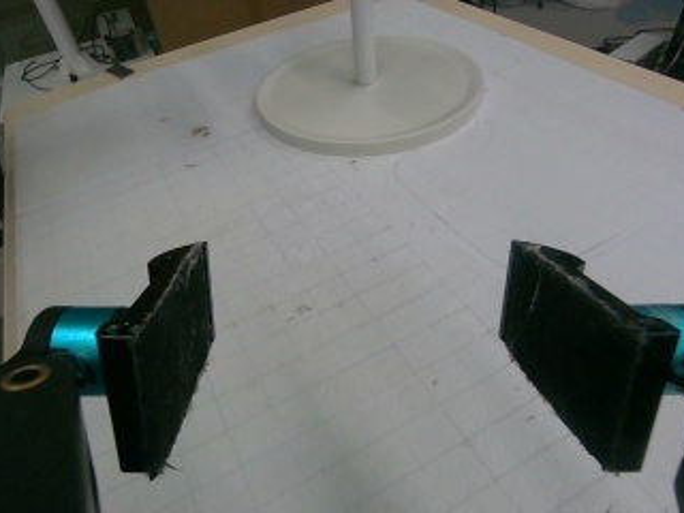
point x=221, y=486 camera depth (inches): 8.1
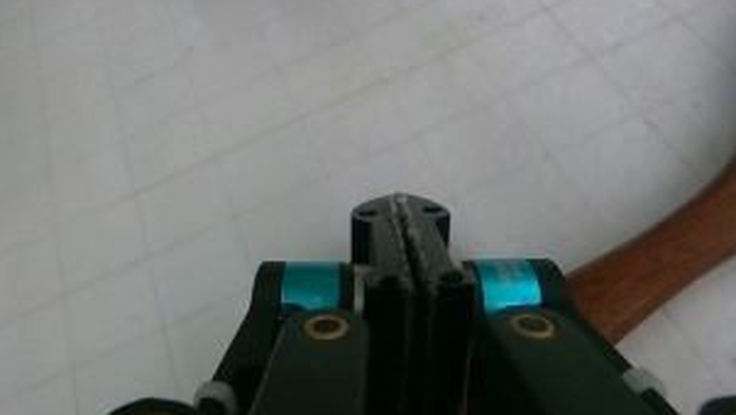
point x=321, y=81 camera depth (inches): 5.7
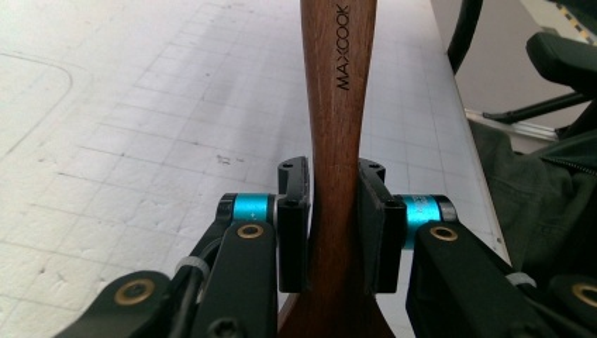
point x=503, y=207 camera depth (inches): 10.0
